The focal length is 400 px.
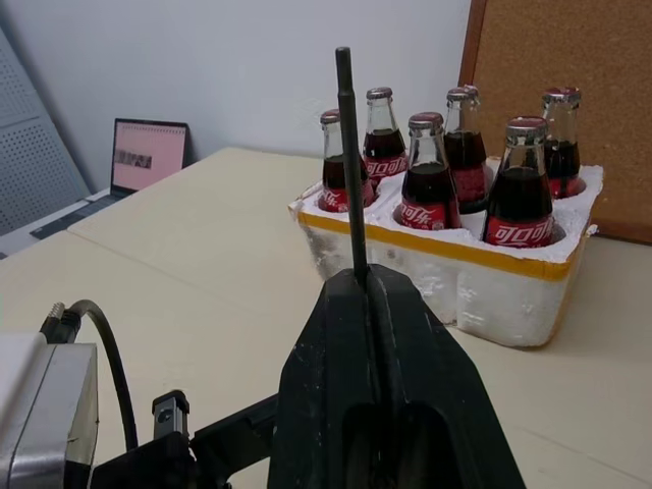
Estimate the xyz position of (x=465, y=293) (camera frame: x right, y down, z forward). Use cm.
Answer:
(12.0, 4.1, 33.5)

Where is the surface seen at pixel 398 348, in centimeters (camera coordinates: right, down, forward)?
(1.3, 1.7, 6.5)

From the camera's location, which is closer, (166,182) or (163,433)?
(163,433)

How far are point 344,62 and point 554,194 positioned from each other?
0.323 m

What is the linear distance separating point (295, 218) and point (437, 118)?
0.535ft

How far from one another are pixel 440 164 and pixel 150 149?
3.032ft

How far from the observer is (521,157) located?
0.286 metres

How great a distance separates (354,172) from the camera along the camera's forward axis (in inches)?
3.62

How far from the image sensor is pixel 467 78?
0.510 m

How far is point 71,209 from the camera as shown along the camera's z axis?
3.791 ft

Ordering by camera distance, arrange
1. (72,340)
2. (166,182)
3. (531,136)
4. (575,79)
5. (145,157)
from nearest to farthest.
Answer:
(72,340)
(531,136)
(575,79)
(166,182)
(145,157)

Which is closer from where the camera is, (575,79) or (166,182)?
(575,79)

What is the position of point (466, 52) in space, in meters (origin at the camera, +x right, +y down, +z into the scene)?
(0.184, -0.244, 0.504)

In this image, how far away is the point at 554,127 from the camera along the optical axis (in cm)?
33.6

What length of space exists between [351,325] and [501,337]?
0.313 meters

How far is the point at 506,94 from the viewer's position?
491 millimetres

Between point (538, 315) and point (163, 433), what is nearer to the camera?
point (163, 433)

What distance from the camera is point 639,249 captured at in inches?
16.86

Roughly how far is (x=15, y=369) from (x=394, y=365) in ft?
0.325

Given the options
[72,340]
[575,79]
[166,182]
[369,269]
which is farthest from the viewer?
[166,182]

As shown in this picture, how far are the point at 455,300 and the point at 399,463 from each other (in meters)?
0.307

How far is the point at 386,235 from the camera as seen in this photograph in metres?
0.349

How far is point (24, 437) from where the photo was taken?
0.091m
